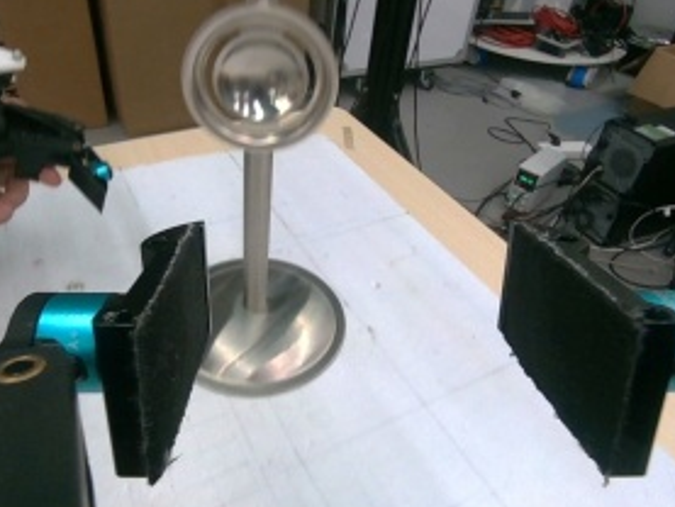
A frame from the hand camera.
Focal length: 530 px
> Please report the distance between the lens and the bowl at <259, 69>. Use centimetres. Digits only.
27.5
> Please report the distance between the lens and pixel <86, 47>. Use centimetres. Digits only.
179.1
> Please report the distance between the lens and pixel <639, 106>. Use centimetres. Digits only.
244.6
> Please report the distance between the lens and pixel <96, 115>. Use centimetres. Digits only.
195.2
> Please report the distance between the lens and pixel <132, 191>. Use centimetres. Digits only.
55.2
> Please report the distance between the lens and pixel <620, 254>. Use centimetres. Digits only.
165.9
